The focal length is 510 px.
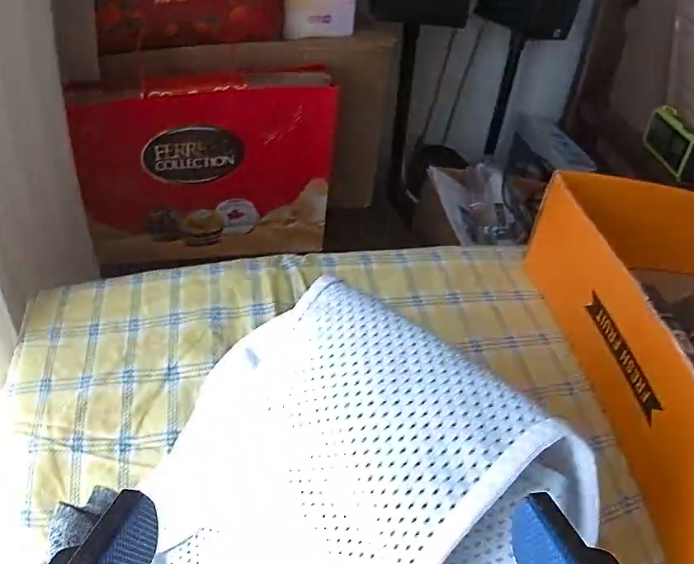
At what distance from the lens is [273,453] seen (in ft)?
0.577

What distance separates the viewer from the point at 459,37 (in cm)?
92.4

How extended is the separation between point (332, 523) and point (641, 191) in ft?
1.269

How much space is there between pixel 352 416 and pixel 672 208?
402 millimetres

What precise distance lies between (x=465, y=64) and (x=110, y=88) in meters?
0.718

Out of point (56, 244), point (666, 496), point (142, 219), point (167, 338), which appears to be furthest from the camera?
point (142, 219)

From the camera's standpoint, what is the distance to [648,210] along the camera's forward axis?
0.400 m

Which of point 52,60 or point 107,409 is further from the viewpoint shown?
point 52,60

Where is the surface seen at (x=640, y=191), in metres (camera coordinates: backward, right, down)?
(-0.387, 0.253, -0.087)

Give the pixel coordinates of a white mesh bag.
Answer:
[329, 489]

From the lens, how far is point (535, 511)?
0.094 metres

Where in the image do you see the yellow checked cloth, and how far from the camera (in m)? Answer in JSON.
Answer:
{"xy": [139, 357], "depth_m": 0.303}

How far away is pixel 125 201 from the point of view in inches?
22.16

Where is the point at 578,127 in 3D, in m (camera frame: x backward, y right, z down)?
(-0.995, 0.496, -0.349)

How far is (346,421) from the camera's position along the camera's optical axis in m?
0.163

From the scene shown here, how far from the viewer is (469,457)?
0.137m

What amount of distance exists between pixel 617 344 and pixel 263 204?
0.443 meters

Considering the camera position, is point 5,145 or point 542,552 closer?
point 542,552

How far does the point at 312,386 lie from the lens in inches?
7.04
